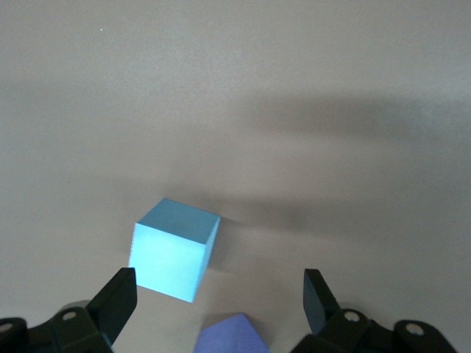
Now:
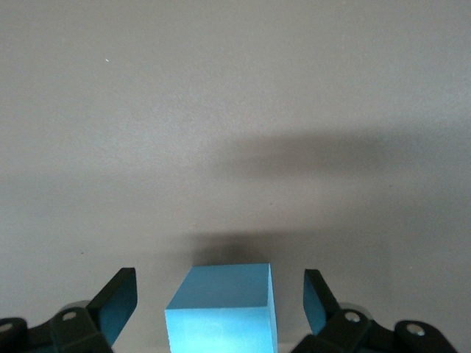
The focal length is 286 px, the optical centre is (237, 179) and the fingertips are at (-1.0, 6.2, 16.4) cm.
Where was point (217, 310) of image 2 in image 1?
[171, 236]
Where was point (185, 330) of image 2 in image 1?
[145, 242]
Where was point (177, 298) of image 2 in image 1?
[147, 218]
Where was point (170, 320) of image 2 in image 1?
[137, 231]
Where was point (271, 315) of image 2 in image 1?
[207, 251]
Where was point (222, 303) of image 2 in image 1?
[176, 232]
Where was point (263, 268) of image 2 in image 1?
[213, 218]
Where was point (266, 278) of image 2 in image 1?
[213, 226]
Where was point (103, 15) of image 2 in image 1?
out of view
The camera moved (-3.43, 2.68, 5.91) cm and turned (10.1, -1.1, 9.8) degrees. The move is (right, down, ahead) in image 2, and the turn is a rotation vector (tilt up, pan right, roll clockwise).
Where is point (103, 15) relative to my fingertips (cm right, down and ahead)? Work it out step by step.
Same point in image 1: out of view, so can't triangulate
Depth by eye ≈ 20.4 cm
Right of the camera ≈ -9.7 cm
Down from the camera ≈ -11.9 cm
From the fingertips = (right, down, depth) − fingertips = (-9.7, -11.9, 20.4) − (-1.0, 6.2, 16.4) = (-8.7, -18.1, 4.0) cm
Between the fingers? no
